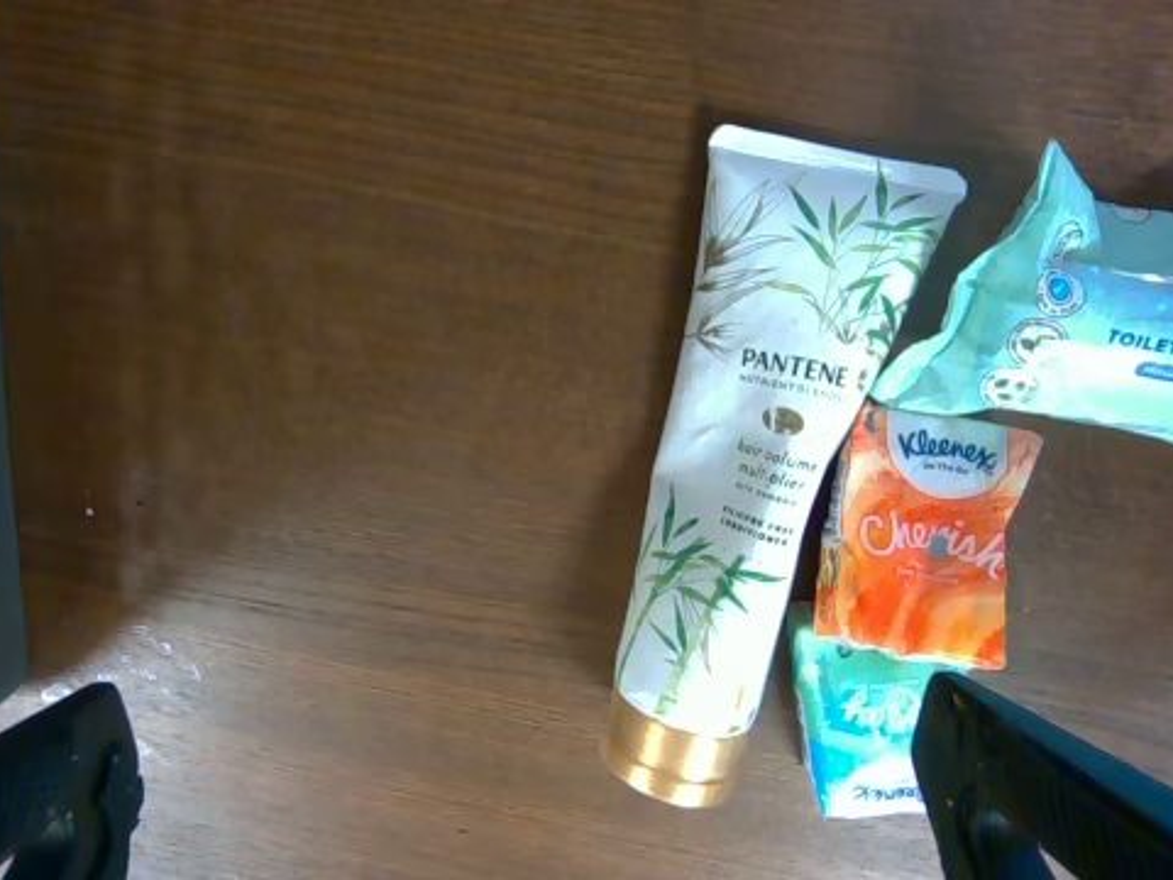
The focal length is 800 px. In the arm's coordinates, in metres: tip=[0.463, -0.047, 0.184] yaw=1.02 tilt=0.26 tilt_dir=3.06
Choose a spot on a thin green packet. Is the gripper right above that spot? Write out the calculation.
Thin green packet: pixel (1127, 316)
Spot straight below the gripper: (592, 420)
Error right in the picture ≈ 0.143 m
Error up in the picture ≈ 0.042 m
Picture right, in the arm's axes = (cos(yaw), sin(yaw)) = (cos(1.02), sin(1.02)) = (0.523, 0.852)
Picture up, in the arm's axes = (-sin(yaw), cos(yaw)) = (-0.852, 0.523)
Move = error right * picture right + error up * picture up = 0.143 * (0.523, 0.852) + 0.042 * (-0.852, 0.523) = (0.039, 0.144) m
Goal = tip + move = (0.463, -0.047) + (0.039, 0.144) = (0.502, 0.097) m
Length of the move = sqrt(0.039^2 + 0.144^2) = 0.149 m
Lined up (within 0.02 m)? 0.149 >= 0.02, so no
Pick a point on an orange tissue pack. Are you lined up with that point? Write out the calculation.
Orange tissue pack: pixel (932, 468)
Spot straight below the gripper: (592, 420)
Error right in the picture ≈ 0.104 m
Error up in the picture ≈ -0.004 m
Picture right, in the arm's axes = (cos(yaw), sin(yaw)) = (cos(1.02), sin(1.02)) = (0.523, 0.852)
Picture up, in the arm's axes = (-sin(yaw), cos(yaw)) = (-0.852, 0.523)
Move = error right * picture right + error up * picture up = 0.104 * (0.523, 0.852) + (-0.004) * (-0.852, 0.523) = (0.058, 0.087) m
Goal = tip + move = (0.463, -0.047) + (0.058, 0.087) = (0.521, 0.040) m
Length of the move = sqrt(0.058^2 + 0.087^2) = 0.105 m
Lined up (within 0.02 m)? 0.105 >= 0.02, so no
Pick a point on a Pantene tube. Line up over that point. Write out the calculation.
Pantene tube: pixel (824, 221)
Spot straight below the gripper: (592, 420)
Error right in the picture ≈ 0.068 m
Error up in the picture ≈ 0.067 m
Picture right, in the arm's axes = (cos(yaw), sin(yaw)) = (cos(1.02), sin(1.02)) = (0.523, 0.852)
Picture up, in the arm's axes = (-sin(yaw), cos(yaw)) = (-0.852, 0.523)
Move = error right * picture right + error up * picture up = 0.068 * (0.523, 0.852) + 0.067 * (-0.852, 0.523) = (-0.022, 0.093) m
Goal = tip + move = (0.463, -0.047) + (-0.022, 0.093) = (0.441, 0.046) m
Length of the move = sqrt((-0.022)^2 + 0.093^2) = 0.096 m
Lined up already (within 0.02 m)? 0.096 >= 0.02, so no
